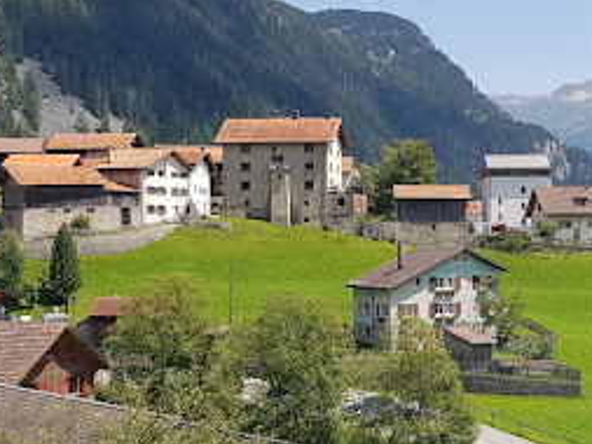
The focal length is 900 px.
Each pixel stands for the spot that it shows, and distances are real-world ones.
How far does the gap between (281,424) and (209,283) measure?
4186 centimetres

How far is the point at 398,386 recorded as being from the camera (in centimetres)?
3706

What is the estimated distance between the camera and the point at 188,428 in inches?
692

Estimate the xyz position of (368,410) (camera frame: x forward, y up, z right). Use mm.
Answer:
(40908, -8553, 3340)

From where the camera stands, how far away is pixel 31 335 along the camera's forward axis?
3915 centimetres

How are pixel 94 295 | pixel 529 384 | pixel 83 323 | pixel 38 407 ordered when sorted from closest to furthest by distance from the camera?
pixel 38 407 → pixel 529 384 → pixel 83 323 → pixel 94 295

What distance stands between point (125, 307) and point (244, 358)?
11.2 meters

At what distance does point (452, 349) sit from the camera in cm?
5752

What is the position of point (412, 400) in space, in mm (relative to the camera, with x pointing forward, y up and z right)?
(36927, -7407, 4847)

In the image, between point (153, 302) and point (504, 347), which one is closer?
point (153, 302)

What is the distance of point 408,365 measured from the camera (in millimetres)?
37331

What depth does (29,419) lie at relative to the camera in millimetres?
24860

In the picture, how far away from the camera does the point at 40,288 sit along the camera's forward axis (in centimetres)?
7327

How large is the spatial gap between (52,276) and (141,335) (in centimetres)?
2858

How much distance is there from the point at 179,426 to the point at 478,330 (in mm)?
46470

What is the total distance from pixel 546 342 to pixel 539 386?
803 centimetres

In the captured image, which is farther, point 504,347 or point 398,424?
point 504,347

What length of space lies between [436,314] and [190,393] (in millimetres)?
45112

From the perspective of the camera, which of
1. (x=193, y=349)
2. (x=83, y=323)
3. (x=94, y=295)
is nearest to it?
(x=193, y=349)

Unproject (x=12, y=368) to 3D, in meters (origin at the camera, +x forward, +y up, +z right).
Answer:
(37.11, -5.61, -10.57)

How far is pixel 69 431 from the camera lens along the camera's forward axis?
23.1 meters

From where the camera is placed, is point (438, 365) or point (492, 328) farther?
point (492, 328)

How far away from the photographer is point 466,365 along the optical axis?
5610cm
